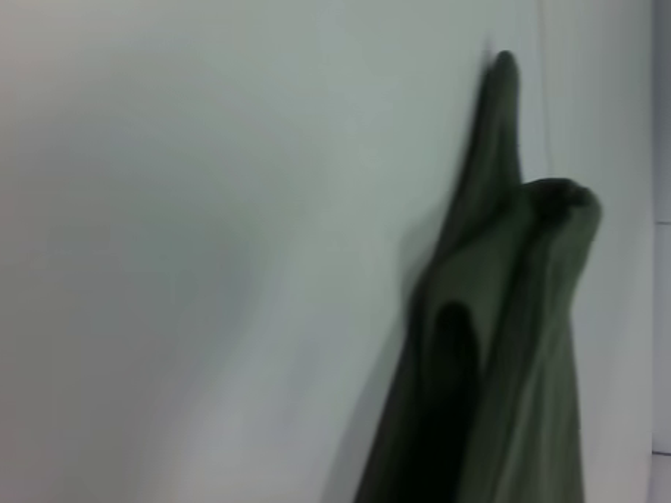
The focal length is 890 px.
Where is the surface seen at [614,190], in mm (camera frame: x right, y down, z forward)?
(214, -47, 706)

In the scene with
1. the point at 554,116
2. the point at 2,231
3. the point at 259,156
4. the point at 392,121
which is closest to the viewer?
the point at 2,231

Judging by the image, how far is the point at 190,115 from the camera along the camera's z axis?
14.2 cm

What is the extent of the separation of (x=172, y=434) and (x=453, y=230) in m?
0.16

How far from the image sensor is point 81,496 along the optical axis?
0.12m

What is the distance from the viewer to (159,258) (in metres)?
0.14

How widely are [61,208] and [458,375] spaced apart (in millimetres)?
164

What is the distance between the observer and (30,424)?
0.11m

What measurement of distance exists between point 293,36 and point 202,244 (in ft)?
0.17

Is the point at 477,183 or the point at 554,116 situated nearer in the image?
the point at 477,183

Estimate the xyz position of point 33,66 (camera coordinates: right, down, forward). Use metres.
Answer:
(-0.037, -0.022, 0.107)

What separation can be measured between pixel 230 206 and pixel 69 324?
0.05 meters

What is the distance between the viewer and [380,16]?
22.1cm

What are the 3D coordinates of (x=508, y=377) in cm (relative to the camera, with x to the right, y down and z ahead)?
(4.8, 3.5, 25.6)

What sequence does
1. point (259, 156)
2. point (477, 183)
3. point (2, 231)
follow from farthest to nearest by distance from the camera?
point (477, 183) > point (259, 156) > point (2, 231)

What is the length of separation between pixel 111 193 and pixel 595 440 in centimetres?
61.1

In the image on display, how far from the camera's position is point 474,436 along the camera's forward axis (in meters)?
0.24

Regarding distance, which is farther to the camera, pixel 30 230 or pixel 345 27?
pixel 345 27

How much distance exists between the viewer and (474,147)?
1.035ft

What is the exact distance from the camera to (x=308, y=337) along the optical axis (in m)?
0.19

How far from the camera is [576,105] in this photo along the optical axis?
1.703 feet

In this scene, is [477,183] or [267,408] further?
[477,183]
